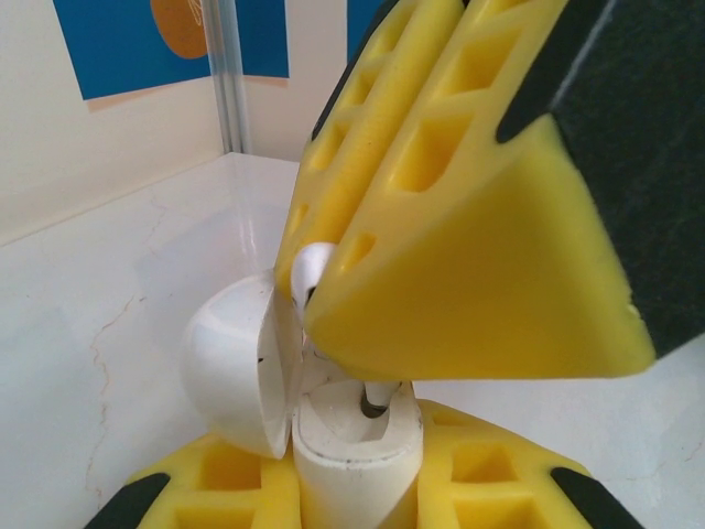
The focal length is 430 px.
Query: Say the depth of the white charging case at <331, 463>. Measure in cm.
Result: 5.9
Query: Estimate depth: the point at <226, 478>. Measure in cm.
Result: 6.9
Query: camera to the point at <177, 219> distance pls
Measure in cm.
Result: 54.9
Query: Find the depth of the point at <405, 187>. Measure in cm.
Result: 5.3
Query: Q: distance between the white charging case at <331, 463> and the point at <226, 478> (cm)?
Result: 2.2
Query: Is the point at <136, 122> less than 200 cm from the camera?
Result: Yes.
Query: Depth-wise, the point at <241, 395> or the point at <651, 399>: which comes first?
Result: point at <241, 395>
